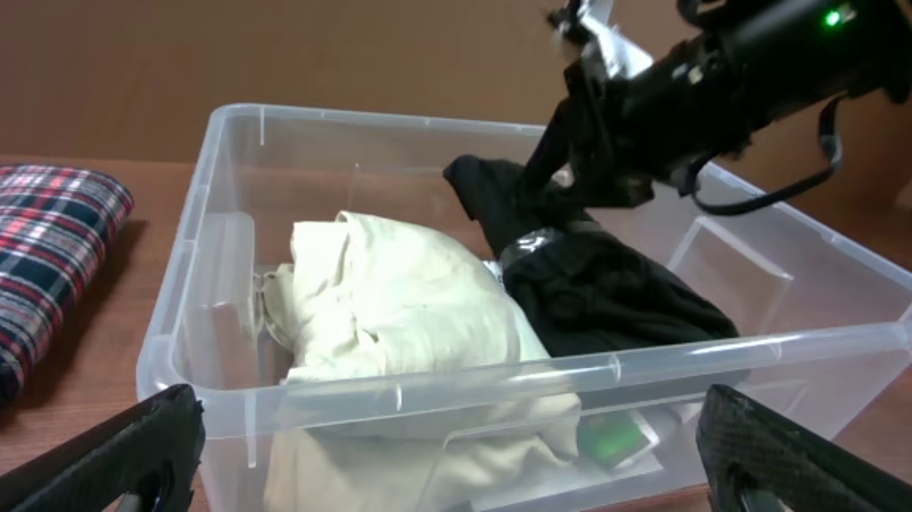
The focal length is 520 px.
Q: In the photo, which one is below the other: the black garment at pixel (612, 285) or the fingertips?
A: The fingertips.
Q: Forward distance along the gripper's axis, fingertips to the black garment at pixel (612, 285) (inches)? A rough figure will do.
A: 7 in.
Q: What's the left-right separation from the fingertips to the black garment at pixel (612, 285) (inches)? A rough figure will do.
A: Right by 4 in.
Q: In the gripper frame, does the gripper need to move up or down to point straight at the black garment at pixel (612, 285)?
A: Down.
